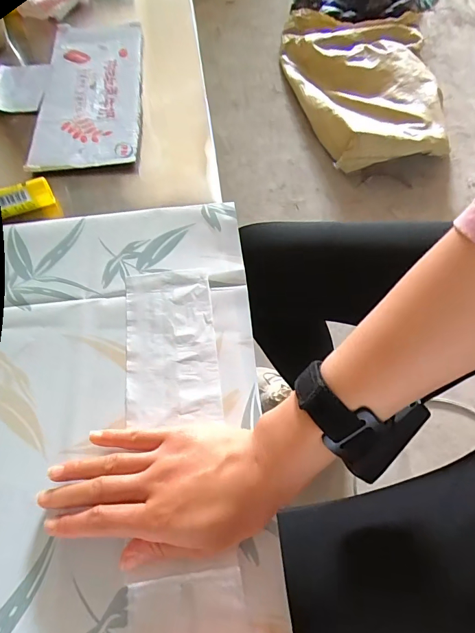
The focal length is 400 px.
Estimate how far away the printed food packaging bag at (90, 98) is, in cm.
55.3
